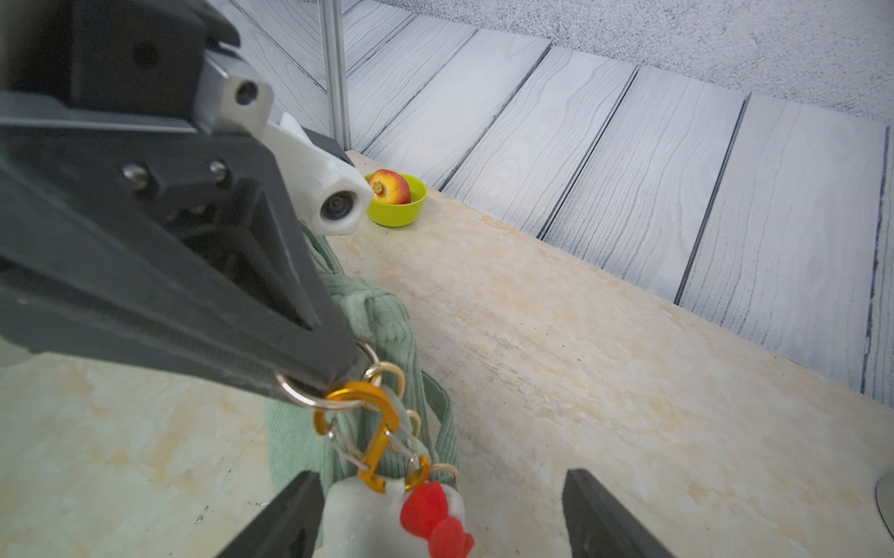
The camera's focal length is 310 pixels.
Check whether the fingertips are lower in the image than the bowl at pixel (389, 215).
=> Yes.
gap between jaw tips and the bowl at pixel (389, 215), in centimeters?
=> Close to 39.9cm.
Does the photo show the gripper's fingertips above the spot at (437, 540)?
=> Yes.
